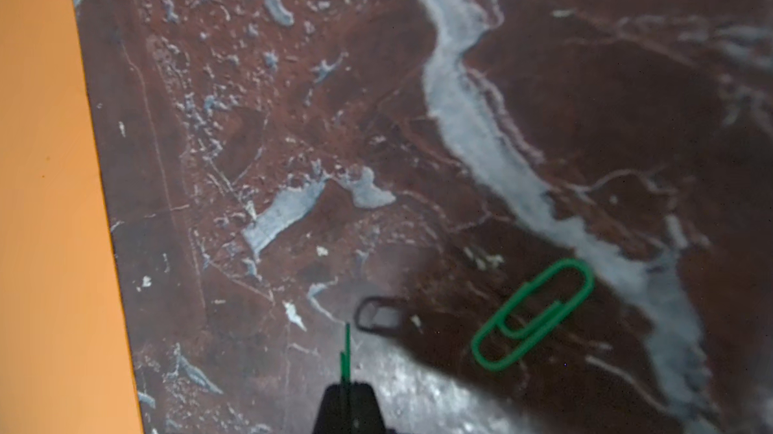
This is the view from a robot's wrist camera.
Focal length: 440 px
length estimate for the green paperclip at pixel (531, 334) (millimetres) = 31
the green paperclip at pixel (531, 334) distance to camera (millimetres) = 89
